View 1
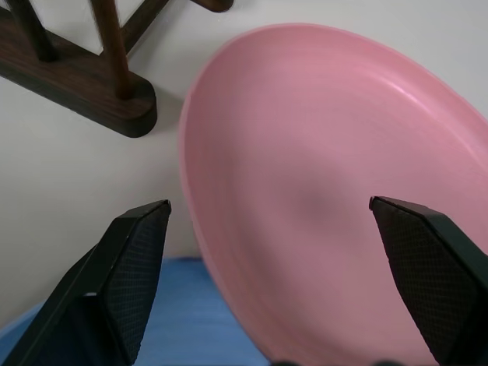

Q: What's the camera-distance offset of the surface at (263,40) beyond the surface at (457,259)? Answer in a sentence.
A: Measured from the camera, the surface at (263,40) sits behind the surface at (457,259) by 4.0 inches.
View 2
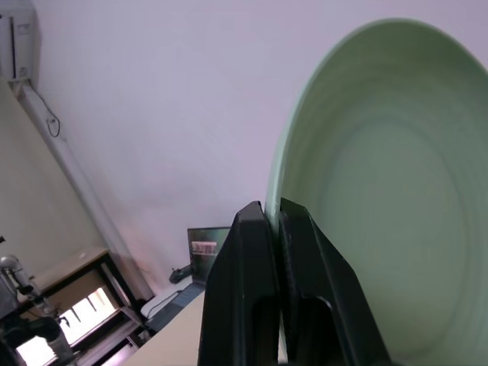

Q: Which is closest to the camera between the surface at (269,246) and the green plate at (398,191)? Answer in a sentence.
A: Of the surface at (269,246) and the green plate at (398,191), the shallower in depth is the surface at (269,246).
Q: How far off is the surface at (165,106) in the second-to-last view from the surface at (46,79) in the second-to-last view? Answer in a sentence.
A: Measured point to point, the surface at (46,79) in the second-to-last view and the surface at (165,106) in the second-to-last view are 2.3 inches apart.
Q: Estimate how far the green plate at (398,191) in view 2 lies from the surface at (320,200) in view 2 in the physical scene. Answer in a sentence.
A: Measured in 3D, the distance from the surface at (320,200) in view 2 to the green plate at (398,191) in view 2 is 1.9 inches.
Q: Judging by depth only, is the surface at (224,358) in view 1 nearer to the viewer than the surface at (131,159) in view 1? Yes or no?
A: yes
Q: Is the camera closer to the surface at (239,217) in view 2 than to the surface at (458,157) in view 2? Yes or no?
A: yes
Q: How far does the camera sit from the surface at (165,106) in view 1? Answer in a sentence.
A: From the lens, the surface at (165,106) in view 1 is about 6.6 inches away.
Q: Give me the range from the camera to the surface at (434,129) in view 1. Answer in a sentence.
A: As far as I can tell, the surface at (434,129) in view 1 is 8.1 inches from the camera.
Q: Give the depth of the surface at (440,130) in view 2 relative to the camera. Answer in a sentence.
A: From where the picture was taken, the surface at (440,130) in view 2 is about 6.3 inches away.
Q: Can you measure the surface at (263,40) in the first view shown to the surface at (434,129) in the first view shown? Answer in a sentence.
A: As the crow flies, the surface at (263,40) in the first view shown to the surface at (434,129) in the first view shown is 5.1 inches.
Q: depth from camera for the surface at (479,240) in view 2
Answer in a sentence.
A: The camera sees the surface at (479,240) in view 2 at a depth of 6.4 inches.
